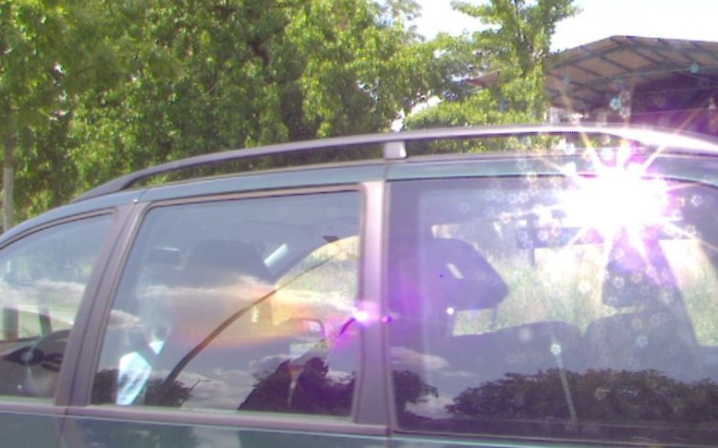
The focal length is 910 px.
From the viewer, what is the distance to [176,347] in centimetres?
267

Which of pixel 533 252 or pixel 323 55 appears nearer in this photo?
pixel 533 252

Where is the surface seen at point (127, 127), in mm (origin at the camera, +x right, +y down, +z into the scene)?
(-5255, -2153, 22198)

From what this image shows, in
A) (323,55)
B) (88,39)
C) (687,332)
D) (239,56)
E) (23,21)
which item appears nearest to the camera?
(687,332)

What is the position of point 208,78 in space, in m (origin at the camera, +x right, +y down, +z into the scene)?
(-3.49, -3.32, 22.57)

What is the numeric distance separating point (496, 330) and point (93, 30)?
7.82m

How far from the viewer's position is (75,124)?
22.1m

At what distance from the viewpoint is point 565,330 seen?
2.15m

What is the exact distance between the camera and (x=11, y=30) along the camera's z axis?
868 centimetres

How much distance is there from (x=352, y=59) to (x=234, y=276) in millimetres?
16990

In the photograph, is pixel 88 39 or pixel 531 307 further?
pixel 88 39

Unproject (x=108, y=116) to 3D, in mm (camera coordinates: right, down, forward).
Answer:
(-5706, -2381, 22328)

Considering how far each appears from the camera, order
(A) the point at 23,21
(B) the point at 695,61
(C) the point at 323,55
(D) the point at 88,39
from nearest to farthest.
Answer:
(A) the point at 23,21 < (D) the point at 88,39 < (C) the point at 323,55 < (B) the point at 695,61

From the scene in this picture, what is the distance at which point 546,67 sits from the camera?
16965 mm

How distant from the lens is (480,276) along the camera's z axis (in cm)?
215

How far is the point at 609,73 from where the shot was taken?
48.5 m

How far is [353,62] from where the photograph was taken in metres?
19.4

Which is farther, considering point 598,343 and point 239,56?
point 239,56

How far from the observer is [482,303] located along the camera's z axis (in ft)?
6.34

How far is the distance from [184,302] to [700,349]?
1704mm

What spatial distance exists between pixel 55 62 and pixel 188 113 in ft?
37.5

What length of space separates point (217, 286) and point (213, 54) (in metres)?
19.0

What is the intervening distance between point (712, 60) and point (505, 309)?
153ft
